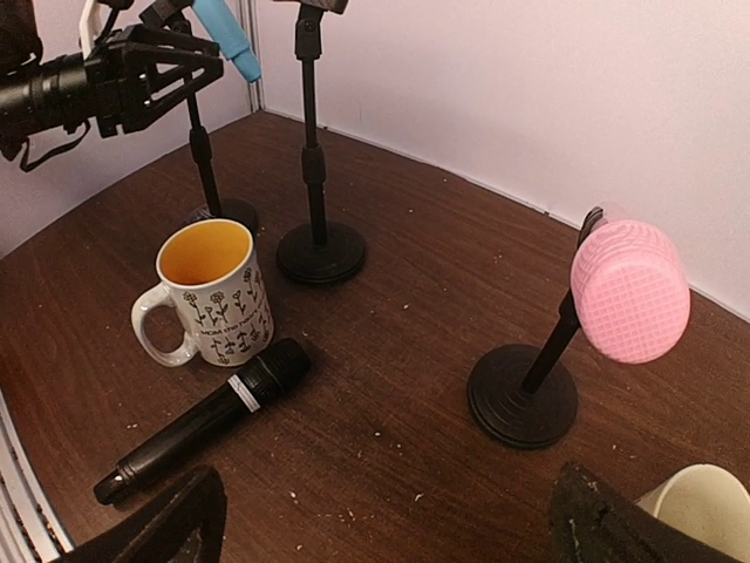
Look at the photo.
Query: If the photo were cut along a vertical line running between the flowered mug and the pink microphone near <628, 296>, which piece would hold the flowered mug, the right or left one?
Result: Left
Query: To have a horizontal scan of the image reach the pink microphone near <628, 296> only after the black microphone near <272, 374>, should it begin at the left or right edge?
Result: Left
Query: To find the flowered mug in a copy of this photo flipped top-to-bottom, should you look on the left or right?
Result: Left
Query: Which half, bottom or top, does the black stand near <522, 389> occupy after the frame is given a three-quarter turn anticlockwise?
Result: Bottom
Query: If a wipe transition reveals the image starting from the right edge, is the gripper revealed after or before the black microphone near <272, 374>?
Result: Before
